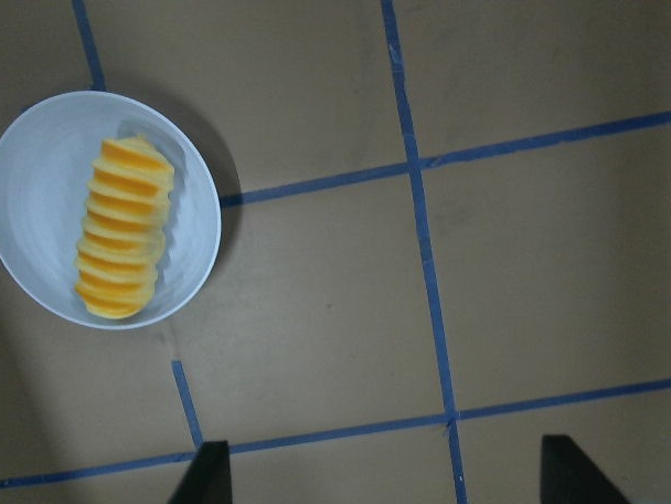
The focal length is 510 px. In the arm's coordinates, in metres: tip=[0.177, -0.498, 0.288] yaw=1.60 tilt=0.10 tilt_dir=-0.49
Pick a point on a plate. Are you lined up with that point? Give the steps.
Plate: at (44, 155)
Spot straight below the gripper: (375, 269)
Gap right in the image ≈ -0.283 m
Gap up in the image ≈ 0.105 m
Image right, in the arm's axes = (cos(yaw), sin(yaw)) = (cos(1.60), sin(1.60)) = (-0.029, 1.000)
Image up, in the arm's axes = (-sin(yaw), cos(yaw)) = (-1.000, -0.029)
Move = gap right × image right + gap up × image up = -0.283 × (-0.029, 1.000) + 0.105 × (-1.000, -0.029) = (-0.097, -0.286) m
Target = tip + move = (0.177, -0.498) + (-0.097, -0.286) = (0.080, -0.784) m
Length of the move = √((-0.097)² + (-0.286)²) = 0.302 m
Lined up (within 0.02 m)? 0.302 ≥ 0.02, so no
